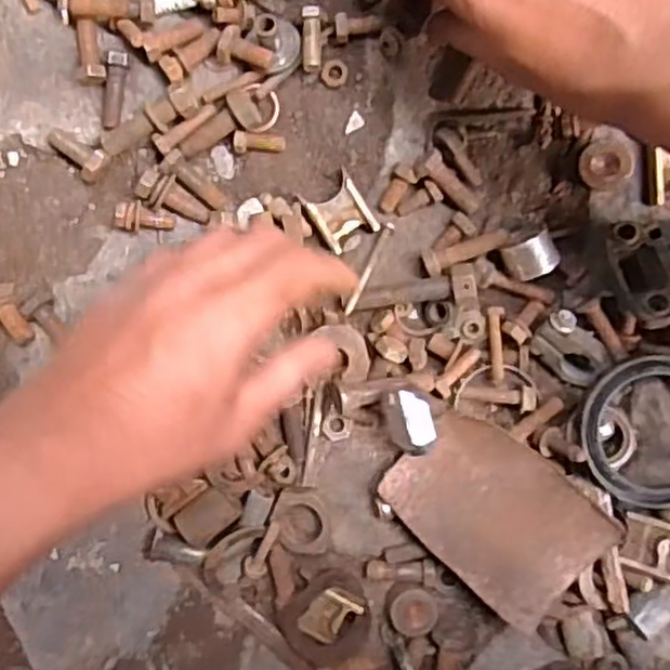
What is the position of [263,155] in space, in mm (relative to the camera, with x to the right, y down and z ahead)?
(-37, -93, 388)

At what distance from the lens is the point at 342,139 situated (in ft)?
1.275

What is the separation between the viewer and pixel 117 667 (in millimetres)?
425

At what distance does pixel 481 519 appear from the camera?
39.5cm

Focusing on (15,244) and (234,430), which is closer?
(234,430)

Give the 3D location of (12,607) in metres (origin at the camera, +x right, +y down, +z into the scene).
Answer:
(-0.175, 0.147, 0.411)

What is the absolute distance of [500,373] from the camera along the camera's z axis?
397 millimetres

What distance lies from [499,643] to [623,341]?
171 millimetres

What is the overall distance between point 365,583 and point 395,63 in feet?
0.898

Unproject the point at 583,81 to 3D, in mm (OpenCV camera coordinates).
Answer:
(93, -96, 288)

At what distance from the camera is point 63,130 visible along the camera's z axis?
0.378 m

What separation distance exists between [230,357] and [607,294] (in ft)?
0.726

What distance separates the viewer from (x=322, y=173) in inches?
15.41

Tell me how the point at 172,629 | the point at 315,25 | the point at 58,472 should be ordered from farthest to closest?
1. the point at 172,629
2. the point at 315,25
3. the point at 58,472

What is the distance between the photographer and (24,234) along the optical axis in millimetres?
396

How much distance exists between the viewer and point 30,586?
40.8cm

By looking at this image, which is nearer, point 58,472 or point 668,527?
point 58,472

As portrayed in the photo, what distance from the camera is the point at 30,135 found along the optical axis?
380 millimetres

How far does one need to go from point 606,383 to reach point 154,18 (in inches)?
11.28

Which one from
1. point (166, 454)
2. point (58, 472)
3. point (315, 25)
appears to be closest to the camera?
point (58, 472)

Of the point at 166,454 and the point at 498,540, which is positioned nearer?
the point at 166,454

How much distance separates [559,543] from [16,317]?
300mm

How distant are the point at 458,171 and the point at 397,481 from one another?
160mm
